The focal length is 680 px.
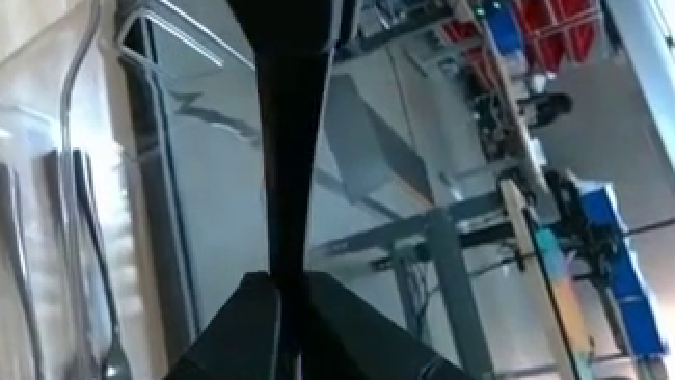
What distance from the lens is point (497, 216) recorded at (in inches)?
121.11

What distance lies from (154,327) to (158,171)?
0.10 m

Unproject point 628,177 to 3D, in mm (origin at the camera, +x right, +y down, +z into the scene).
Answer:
(2092, -91, 5285)

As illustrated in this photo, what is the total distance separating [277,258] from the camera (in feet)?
0.34

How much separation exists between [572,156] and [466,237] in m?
2.55

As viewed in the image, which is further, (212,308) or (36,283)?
(212,308)

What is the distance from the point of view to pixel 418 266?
3231mm

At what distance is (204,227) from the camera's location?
453 millimetres

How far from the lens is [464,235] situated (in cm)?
331.1

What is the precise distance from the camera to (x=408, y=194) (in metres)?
4.41

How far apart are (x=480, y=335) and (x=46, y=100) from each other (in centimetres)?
251.7

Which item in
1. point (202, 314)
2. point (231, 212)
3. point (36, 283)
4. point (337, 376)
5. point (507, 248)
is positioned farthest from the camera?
point (507, 248)

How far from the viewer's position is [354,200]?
347.9cm

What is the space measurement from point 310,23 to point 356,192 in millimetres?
3458

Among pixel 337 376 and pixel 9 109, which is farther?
pixel 9 109

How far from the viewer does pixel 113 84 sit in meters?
0.43

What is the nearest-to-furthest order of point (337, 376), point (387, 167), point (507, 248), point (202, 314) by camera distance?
point (337, 376) → point (202, 314) → point (507, 248) → point (387, 167)

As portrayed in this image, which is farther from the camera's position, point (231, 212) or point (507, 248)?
point (507, 248)

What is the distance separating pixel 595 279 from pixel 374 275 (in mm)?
1005

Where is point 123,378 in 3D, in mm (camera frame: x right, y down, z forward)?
(-116, 102, 352)

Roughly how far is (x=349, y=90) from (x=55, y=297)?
12.154 ft

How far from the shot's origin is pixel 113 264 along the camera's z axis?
0.38m

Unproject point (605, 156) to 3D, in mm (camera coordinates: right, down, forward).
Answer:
(1983, -250, 5418)
